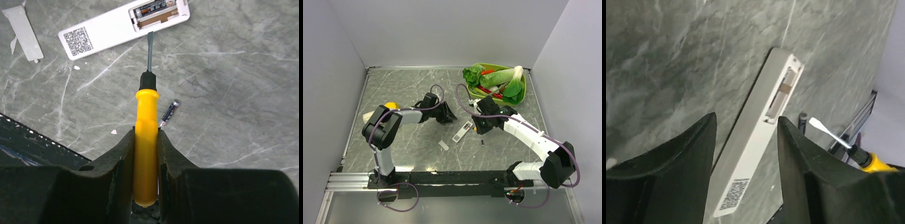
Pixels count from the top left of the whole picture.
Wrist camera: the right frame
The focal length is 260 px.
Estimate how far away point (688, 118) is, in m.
0.17
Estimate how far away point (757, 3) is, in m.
0.19
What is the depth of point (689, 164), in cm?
8.9
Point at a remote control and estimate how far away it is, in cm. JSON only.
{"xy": [753, 135], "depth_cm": 20.9}
